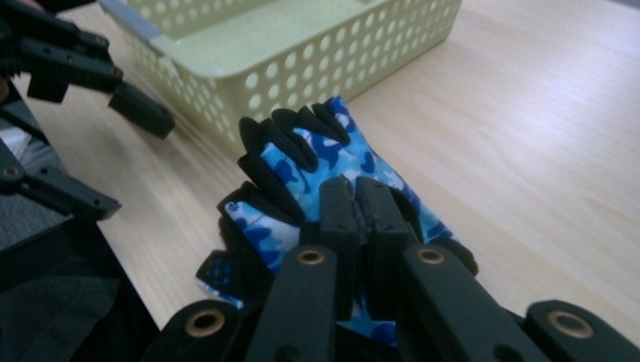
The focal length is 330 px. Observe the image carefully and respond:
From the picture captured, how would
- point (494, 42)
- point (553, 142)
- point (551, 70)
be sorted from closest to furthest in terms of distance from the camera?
point (553, 142)
point (551, 70)
point (494, 42)

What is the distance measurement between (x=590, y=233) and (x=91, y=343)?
369 millimetres

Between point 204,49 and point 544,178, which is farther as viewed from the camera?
point 204,49

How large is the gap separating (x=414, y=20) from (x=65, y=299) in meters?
0.380

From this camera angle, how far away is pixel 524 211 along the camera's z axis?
0.722ft

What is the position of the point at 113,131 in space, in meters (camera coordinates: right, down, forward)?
(-0.166, -0.040, 0.264)

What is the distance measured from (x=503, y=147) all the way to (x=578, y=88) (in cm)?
12.2

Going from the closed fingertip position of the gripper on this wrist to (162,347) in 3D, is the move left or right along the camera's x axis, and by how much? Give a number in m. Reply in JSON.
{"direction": "left", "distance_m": 0.033}

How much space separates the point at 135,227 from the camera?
21.2cm

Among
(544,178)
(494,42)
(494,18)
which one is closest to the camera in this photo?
(544,178)

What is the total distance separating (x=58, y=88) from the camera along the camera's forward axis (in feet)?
0.675

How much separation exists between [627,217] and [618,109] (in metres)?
0.122

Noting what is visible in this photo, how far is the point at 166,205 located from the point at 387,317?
0.618 feet

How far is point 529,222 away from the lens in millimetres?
215

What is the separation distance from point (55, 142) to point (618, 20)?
58.5 cm

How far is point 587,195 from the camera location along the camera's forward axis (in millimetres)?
229

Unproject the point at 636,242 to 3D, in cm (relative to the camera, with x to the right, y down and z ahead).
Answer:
(20.1, 3.9, 20.7)

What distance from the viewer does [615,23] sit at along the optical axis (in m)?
0.371

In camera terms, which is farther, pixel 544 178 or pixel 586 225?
pixel 544 178

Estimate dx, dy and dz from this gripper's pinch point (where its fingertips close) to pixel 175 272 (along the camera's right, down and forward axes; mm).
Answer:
(-94, 48, 82)

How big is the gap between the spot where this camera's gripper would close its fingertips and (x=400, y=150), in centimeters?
15.4

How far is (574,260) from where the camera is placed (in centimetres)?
20.0

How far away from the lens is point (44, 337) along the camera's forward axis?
25.1 cm

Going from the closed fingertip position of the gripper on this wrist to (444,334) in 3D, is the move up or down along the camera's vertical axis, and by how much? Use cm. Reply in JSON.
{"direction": "down", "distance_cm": 1.8}

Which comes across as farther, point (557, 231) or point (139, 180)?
point (139, 180)

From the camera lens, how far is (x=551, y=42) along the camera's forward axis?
34.8 centimetres

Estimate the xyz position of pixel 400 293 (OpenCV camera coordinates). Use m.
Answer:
(0.018, 0.026, 0.074)
